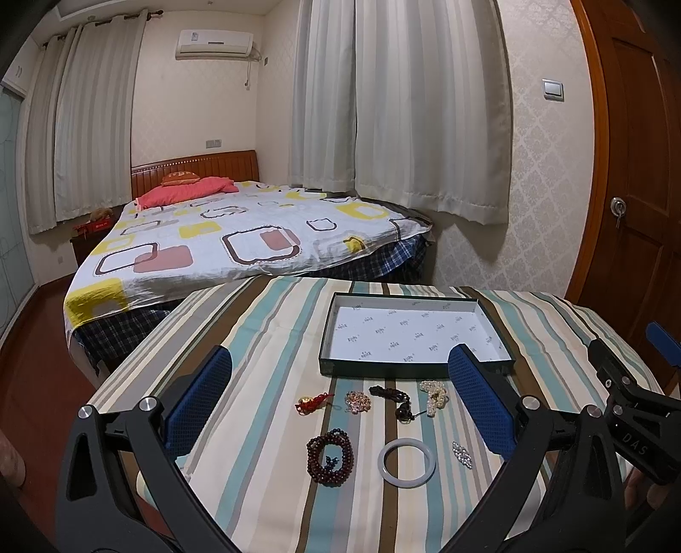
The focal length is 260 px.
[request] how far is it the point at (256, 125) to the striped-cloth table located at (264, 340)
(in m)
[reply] Around 2.794 m
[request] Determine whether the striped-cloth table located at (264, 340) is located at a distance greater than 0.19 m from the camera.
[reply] Yes
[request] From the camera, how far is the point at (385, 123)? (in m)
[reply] Around 1.105 m
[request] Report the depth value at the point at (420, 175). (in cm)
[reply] Around 105.8 cm
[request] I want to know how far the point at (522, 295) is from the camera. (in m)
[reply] Around 0.644 m
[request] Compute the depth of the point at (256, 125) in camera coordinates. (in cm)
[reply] Around 246.3 cm
